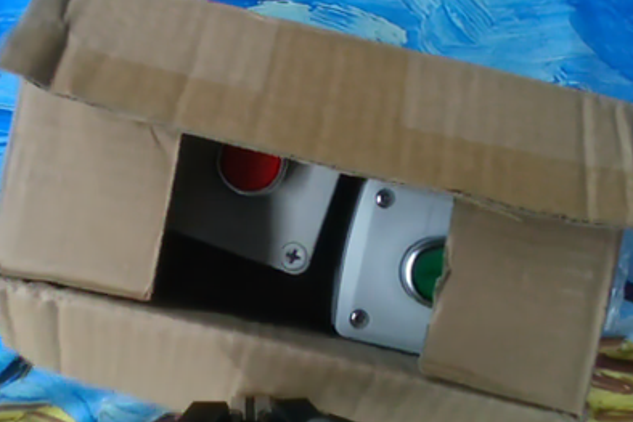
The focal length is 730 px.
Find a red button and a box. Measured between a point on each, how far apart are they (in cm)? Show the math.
Red button: at (253, 170), depth ≈ 29.1 cm
Box: at (150, 64), depth ≈ 22.8 cm
Gap across the image ≈ 4.3 cm
Depth gap = 29.1 - 22.8 = 6.3 cm
Straight-line distance = sqrt(gap across the image^2 + depth gap^2) = sqrt(4.3^2 + 6.3^2) = 7.6 cm
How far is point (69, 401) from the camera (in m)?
0.38
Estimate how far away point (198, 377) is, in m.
0.25
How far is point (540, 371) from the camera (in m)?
0.24
